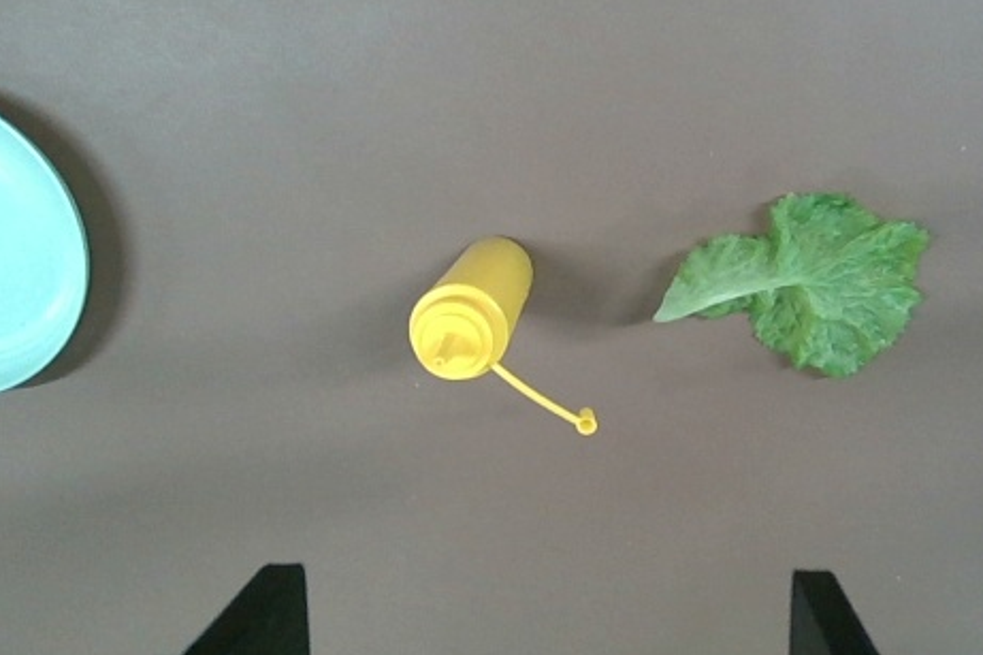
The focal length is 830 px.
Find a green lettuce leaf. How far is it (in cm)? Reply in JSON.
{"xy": [809, 276], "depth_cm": 50.8}
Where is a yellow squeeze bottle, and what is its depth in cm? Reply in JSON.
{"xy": [474, 310], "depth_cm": 38.4}
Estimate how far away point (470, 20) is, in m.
0.49
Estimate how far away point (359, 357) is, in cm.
54.3
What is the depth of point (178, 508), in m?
0.57
